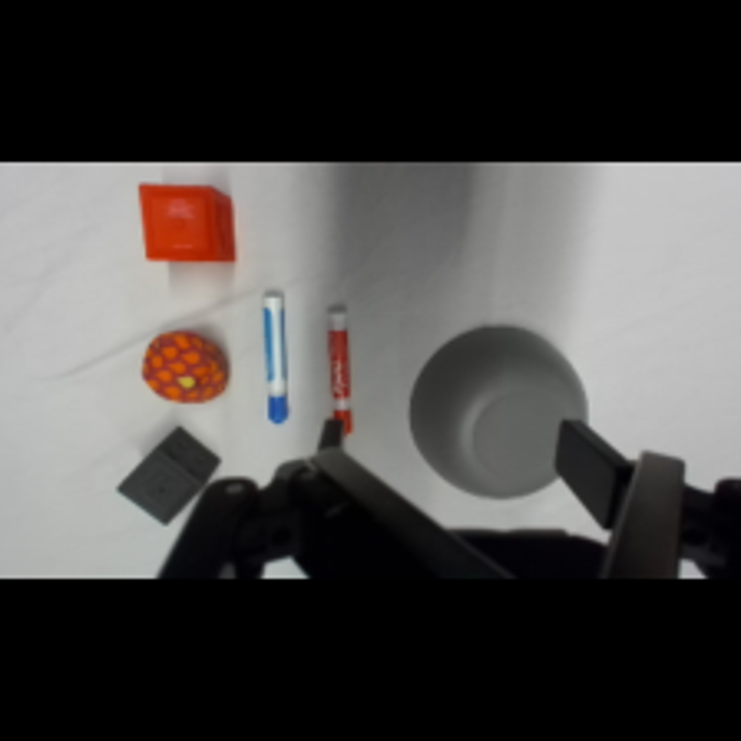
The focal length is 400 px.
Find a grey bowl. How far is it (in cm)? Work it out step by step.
Location: (487, 411)
Endpoints: (456, 485), (535, 336)
Apparent span = √((535 - 456)² + (485 - 336)²) = 169 px
True span ≈ 16.1 cm
Depth = focal length × true span / apparent span = 400 × 16.1 / 169 = 38.1 cm
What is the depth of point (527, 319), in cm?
39.4
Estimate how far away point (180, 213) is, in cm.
30.1
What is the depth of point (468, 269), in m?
0.380
